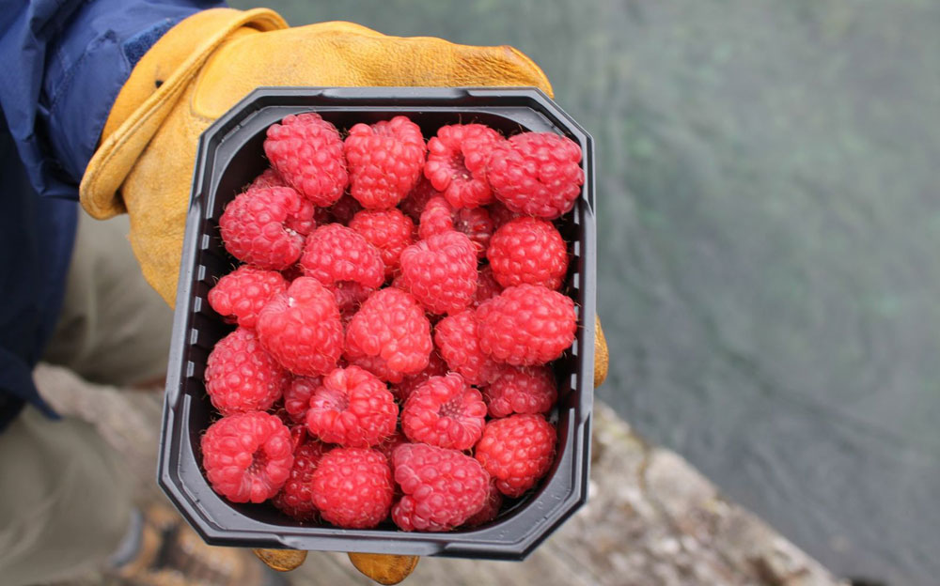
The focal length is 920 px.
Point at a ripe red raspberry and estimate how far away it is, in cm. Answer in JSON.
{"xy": [436, 487], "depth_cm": 24.1}
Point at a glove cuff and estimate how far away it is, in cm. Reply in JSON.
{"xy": [158, 99], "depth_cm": 27.9}
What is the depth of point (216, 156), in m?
0.271
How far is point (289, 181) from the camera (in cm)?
26.8
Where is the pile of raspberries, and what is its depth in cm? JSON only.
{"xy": [393, 324], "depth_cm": 25.4}
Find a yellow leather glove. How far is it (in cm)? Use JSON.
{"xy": [223, 80], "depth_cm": 28.8}
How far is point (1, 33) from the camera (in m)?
0.279
